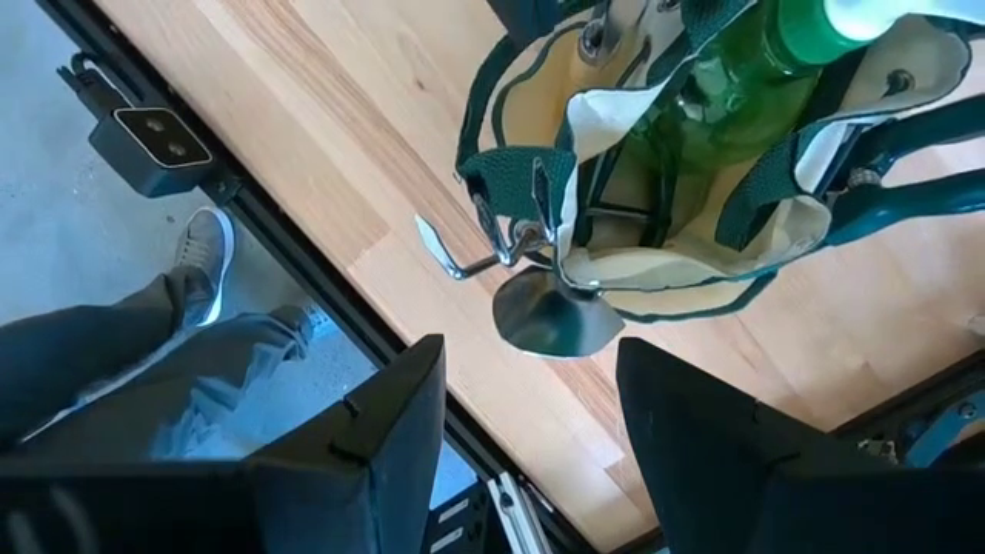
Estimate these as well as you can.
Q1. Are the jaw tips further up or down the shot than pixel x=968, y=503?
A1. In the shot, the jaw tips appear further up.

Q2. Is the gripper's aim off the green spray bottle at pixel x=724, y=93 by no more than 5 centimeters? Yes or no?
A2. no

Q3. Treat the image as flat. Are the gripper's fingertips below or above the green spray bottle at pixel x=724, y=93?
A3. The gripper's fingertips appear below the green spray bottle at pixel x=724, y=93 in the image.

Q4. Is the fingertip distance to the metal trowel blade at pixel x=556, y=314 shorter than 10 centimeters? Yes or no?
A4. yes

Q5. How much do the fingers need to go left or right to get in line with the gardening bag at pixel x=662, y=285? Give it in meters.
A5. Close to 0.054 meters to the right.

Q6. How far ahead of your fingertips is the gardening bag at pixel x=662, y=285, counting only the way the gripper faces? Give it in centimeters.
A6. 7.8 centimeters more.

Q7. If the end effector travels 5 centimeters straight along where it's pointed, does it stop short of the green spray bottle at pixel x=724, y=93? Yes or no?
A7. yes

